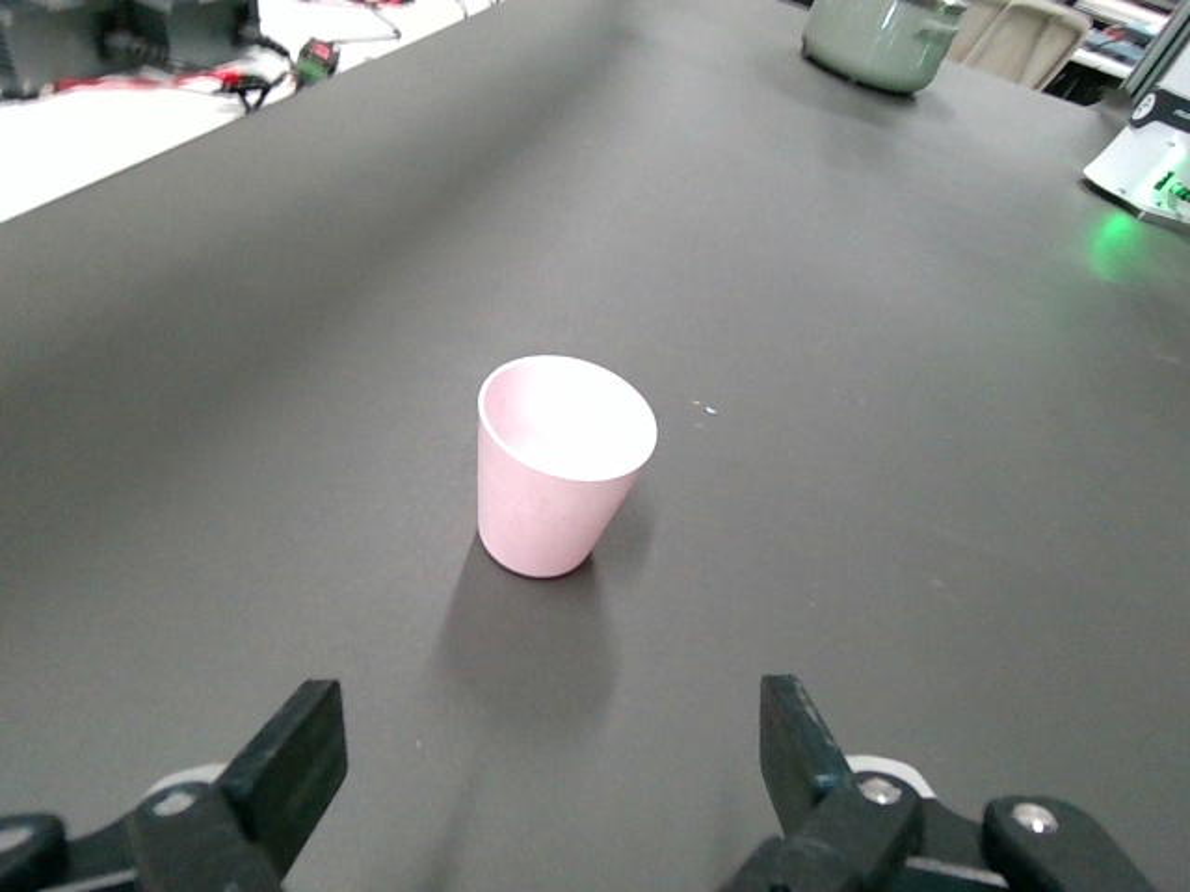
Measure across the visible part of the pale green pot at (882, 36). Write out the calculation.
Actual span ≈ 23.2 cm
Edge pixels: (802, 48), (947, 48)
Span in pixels = 947 − 802 = 145 px
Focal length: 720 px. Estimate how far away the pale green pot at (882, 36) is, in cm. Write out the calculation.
Depth = focal length × actual span ÷ span in pixels = 720 × 23.2 ÷ 145 = 115.2 cm
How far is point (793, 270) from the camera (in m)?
0.641
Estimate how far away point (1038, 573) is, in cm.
42.8
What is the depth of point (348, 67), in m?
0.728
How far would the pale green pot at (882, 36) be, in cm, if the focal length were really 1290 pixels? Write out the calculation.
Depth = focal length × actual span ÷ span in pixels = 1290 × 23.2 ÷ 145 = 206.4 cm
